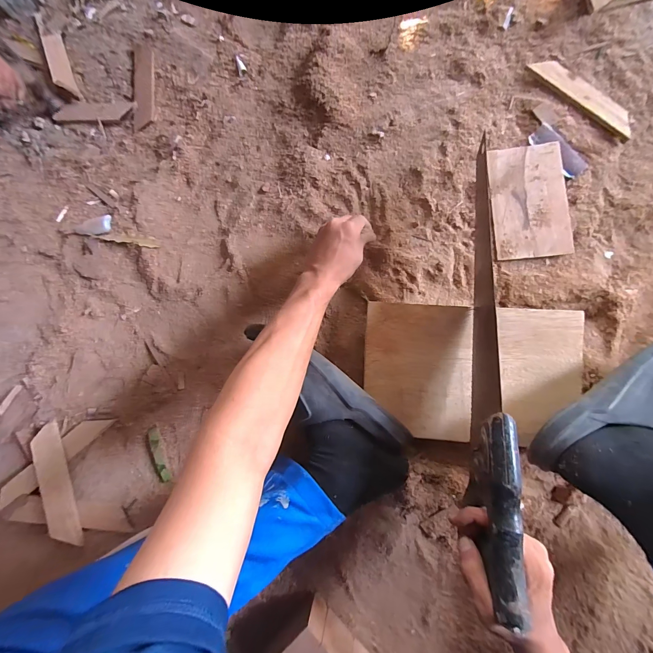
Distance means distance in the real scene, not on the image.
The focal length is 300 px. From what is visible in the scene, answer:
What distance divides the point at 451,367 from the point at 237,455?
1.029 feet

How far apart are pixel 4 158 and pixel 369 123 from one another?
0.72 m

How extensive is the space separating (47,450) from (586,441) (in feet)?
2.40

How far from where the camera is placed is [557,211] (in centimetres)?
47.9

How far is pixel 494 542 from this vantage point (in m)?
0.27

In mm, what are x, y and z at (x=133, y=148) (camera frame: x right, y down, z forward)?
(-371, -341, 579)

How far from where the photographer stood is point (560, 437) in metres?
0.34

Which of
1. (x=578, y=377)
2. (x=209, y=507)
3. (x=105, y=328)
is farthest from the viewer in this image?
(x=105, y=328)

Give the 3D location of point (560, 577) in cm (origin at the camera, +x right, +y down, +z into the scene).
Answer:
(32.4, 34.7, 41.8)

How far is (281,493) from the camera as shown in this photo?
349 mm

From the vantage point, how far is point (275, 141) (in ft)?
1.80

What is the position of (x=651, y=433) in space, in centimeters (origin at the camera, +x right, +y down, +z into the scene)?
(34.4, 11.3, 31.9)

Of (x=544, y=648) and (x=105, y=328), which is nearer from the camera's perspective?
(x=544, y=648)

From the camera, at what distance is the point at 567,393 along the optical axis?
16.14 inches

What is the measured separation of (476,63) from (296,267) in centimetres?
47.4

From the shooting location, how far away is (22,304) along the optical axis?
540mm

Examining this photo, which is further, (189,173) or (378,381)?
(189,173)

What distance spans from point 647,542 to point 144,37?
1111 mm

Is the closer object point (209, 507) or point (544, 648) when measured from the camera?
point (209, 507)

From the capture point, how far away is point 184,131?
22.39 inches

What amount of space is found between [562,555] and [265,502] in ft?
1.38

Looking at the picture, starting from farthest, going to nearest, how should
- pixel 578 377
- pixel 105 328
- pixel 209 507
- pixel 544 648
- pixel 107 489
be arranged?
1. pixel 105 328
2. pixel 107 489
3. pixel 578 377
4. pixel 544 648
5. pixel 209 507

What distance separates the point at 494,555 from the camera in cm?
26.8
